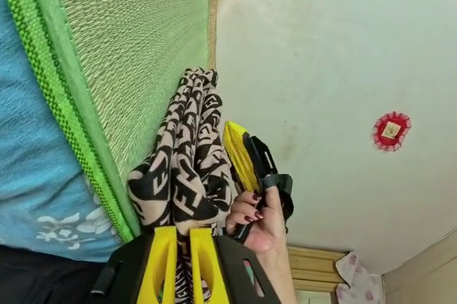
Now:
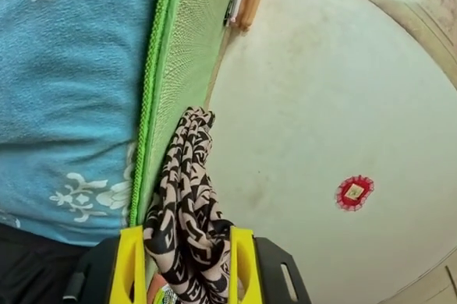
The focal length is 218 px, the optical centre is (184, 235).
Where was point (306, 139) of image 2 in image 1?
[329, 78]
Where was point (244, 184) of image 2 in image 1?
[272, 136]
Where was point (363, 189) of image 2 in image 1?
[399, 127]
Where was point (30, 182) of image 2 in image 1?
[15, 228]
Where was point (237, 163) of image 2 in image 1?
[260, 116]
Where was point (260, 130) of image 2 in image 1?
[277, 77]
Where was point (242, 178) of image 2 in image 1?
[268, 130]
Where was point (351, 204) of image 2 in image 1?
[389, 144]
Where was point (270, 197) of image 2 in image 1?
[302, 146]
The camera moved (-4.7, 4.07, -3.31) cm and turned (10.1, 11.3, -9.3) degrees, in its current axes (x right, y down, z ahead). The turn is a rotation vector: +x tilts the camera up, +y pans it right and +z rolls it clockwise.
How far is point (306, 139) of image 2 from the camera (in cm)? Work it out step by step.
Same point in image 1: (329, 78)
Lens distortion: too large to triangulate
Depth ≈ 113.7 cm
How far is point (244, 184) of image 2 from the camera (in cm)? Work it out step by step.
Same point in image 1: (272, 136)
Lens distortion: too large to triangulate
Depth ≈ 148.6 cm
